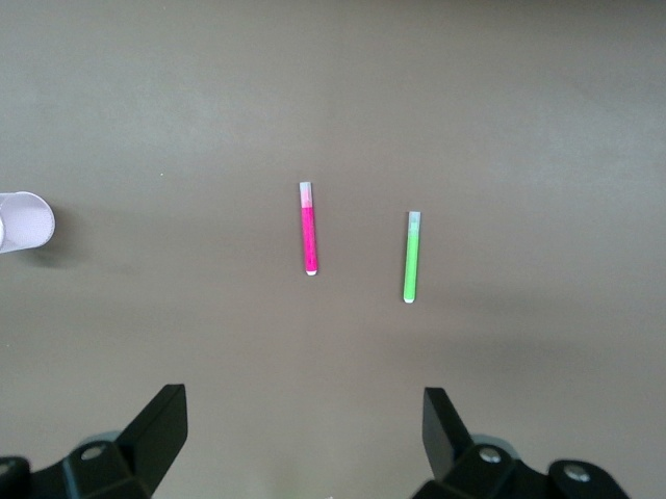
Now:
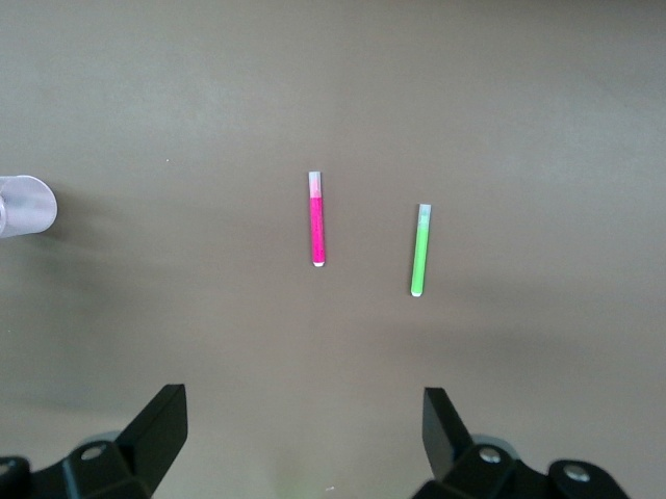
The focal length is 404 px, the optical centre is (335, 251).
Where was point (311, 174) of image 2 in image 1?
[302, 184]
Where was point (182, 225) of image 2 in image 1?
[177, 237]
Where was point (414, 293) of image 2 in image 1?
[407, 300]
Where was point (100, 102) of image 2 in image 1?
[96, 119]
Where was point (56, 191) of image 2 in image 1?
[53, 207]
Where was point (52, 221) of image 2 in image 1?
[50, 236]
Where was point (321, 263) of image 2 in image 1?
[313, 272]
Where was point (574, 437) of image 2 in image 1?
[572, 441]
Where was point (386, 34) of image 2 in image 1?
[371, 48]
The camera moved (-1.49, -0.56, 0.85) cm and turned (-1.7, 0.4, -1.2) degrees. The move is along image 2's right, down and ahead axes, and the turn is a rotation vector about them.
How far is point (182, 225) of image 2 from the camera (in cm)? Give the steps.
Same point in image 1: (177, 237)
Lens distortion: small
With the camera's turn undone = (177, 237) rotated by (1.7, -0.4, 1.2) degrees = (174, 222)
Disparity in x = 174 − 182 = -8 px, too small to triangulate
Depth by eye ≈ 57.0 cm
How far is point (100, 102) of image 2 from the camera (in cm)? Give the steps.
Same point in image 1: (96, 119)
Lens distortion: small
With the camera's turn undone = (96, 119) rotated by (1.7, -0.4, 1.2) degrees = (93, 100)
Disparity in x = 93 − 100 = -7 px, too small to triangulate
Depth by eye ≈ 54.0 cm
